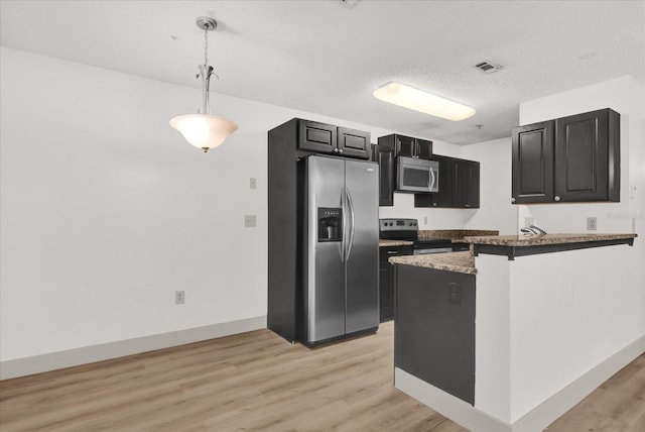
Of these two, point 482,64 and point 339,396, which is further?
point 482,64

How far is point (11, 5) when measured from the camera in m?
2.09

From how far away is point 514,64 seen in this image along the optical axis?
284cm

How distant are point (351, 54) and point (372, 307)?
2448 millimetres

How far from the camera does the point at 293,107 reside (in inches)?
159

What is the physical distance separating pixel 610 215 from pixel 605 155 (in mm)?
610

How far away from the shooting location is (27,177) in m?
2.66

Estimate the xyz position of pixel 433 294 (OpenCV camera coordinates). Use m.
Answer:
(0.70, 0.49, 2.14)

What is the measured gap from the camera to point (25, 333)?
2639 millimetres

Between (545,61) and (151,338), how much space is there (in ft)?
13.7

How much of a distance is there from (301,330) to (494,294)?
6.64 ft

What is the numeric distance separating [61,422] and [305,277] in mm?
1969

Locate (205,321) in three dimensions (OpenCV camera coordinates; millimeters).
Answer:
(-1185, 1063, 3439)

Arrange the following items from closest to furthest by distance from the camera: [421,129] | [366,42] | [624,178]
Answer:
1. [366,42]
2. [624,178]
3. [421,129]

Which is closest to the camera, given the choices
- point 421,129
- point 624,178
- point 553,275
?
point 553,275

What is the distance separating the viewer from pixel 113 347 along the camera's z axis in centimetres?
296

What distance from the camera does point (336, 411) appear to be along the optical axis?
7.05ft

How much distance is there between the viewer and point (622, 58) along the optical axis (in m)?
2.74

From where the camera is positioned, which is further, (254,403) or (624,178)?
(624,178)

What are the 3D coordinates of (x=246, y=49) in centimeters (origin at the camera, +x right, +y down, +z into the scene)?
(-59, -128, 262)

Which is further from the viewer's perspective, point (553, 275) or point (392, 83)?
point (392, 83)

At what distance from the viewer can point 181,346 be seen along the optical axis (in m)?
3.25

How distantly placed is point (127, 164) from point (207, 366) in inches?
75.2
